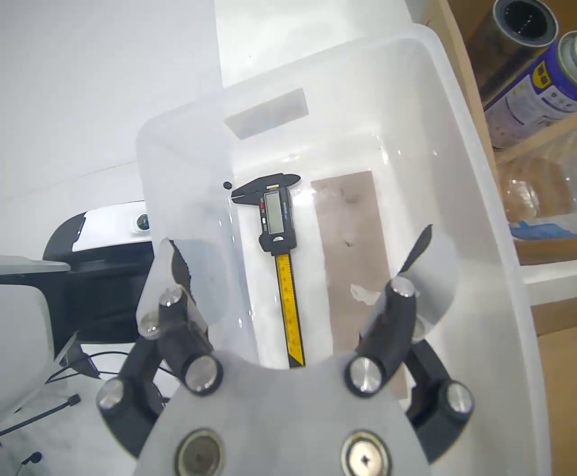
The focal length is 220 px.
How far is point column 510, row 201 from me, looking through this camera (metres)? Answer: 0.14 metres.
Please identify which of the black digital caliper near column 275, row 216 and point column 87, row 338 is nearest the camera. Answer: The black digital caliper near column 275, row 216.
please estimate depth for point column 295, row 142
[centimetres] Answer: 21 centimetres.
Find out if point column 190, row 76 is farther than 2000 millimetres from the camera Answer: No.
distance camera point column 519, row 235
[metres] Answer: 0.15 metres.
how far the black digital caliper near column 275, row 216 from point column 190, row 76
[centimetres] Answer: 126 centimetres.
